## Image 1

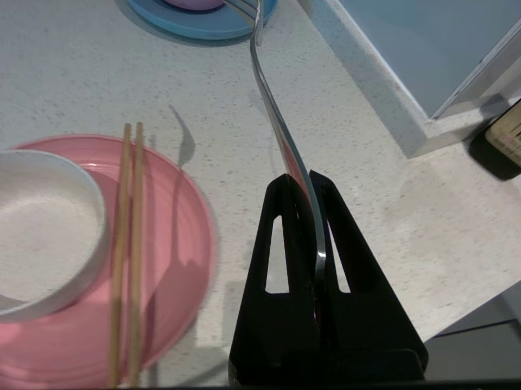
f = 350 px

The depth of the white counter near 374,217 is 35.8 cm.
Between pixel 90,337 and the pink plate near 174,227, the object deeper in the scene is the pink plate near 174,227.
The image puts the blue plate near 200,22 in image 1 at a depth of 45.0 cm.
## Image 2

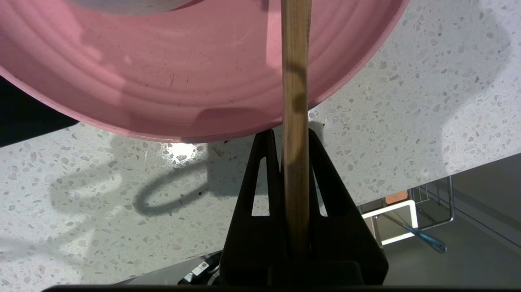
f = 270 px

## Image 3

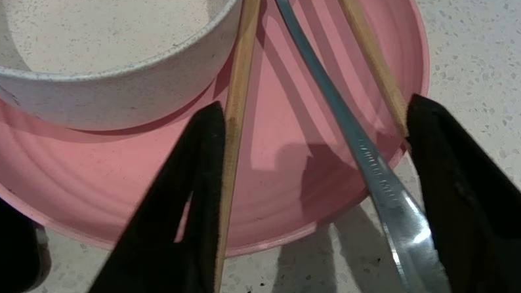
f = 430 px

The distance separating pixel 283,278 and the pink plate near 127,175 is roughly 7.4 cm.
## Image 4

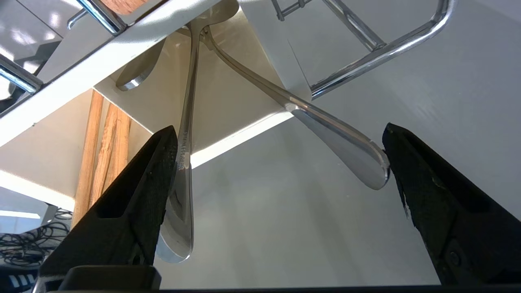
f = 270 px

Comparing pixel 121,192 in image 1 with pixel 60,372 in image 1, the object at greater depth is pixel 121,192 in image 1.
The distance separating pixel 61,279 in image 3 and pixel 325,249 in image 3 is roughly 10.0 cm.
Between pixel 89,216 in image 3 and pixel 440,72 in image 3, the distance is 17.8 cm.
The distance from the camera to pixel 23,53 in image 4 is 60.2 cm.
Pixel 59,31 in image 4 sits 58.1 cm from the camera.
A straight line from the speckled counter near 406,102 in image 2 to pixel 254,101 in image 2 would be 8.9 cm long.
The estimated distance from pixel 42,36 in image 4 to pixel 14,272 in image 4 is 107.5 cm.
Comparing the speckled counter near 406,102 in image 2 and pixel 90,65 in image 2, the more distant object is the speckled counter near 406,102 in image 2.
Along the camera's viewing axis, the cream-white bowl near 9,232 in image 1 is 27.6 cm out.
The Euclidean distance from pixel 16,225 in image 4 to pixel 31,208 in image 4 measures 7.1 cm.
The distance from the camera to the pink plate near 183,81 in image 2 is 14.1 cm.
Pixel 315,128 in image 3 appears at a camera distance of 19.4 cm.
